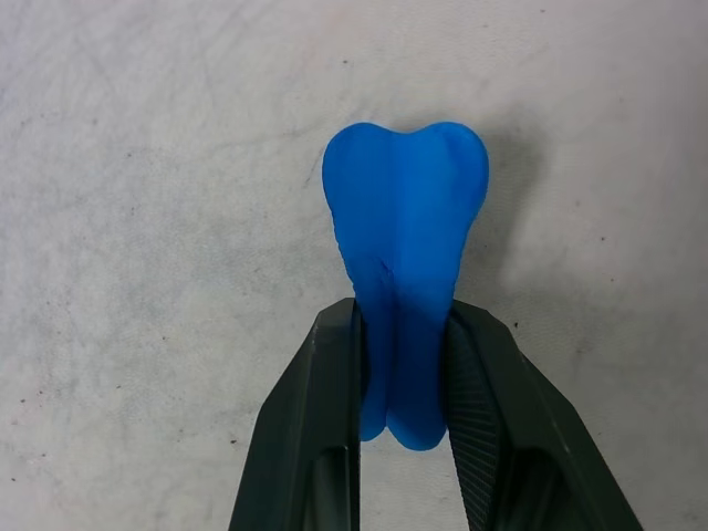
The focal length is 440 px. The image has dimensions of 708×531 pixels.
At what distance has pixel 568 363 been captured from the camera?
0.10 meters

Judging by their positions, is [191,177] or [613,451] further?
[191,177]

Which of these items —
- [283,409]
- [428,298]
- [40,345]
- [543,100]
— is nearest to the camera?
[283,409]

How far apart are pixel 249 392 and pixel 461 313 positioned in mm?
69

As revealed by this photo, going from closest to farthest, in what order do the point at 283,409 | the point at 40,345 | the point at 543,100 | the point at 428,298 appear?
1. the point at 283,409
2. the point at 428,298
3. the point at 543,100
4. the point at 40,345

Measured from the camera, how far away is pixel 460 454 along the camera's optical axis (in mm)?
78

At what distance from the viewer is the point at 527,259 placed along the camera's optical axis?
4.23 inches

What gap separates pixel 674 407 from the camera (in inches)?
3.98

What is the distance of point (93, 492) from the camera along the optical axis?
0.432 ft

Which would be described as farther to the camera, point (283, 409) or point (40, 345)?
point (40, 345)

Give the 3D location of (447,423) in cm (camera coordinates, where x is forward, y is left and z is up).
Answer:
(8.8, -2.0, -3.2)

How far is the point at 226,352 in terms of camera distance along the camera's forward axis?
0.12 metres

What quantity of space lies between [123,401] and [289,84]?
106 millimetres

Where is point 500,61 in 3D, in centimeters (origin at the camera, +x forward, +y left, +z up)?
(11.3, -4.0, 5.3)

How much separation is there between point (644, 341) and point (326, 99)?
0.10m

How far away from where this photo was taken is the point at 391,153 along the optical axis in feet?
0.30

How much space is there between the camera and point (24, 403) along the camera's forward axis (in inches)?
5.33

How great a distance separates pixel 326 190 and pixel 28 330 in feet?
0.37

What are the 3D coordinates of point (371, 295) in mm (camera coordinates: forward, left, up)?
(89, -5, -6)

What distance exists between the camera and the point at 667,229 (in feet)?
0.34

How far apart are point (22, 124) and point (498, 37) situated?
14.7 cm

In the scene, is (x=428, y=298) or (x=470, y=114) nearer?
(x=428, y=298)

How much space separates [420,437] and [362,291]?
33 mm
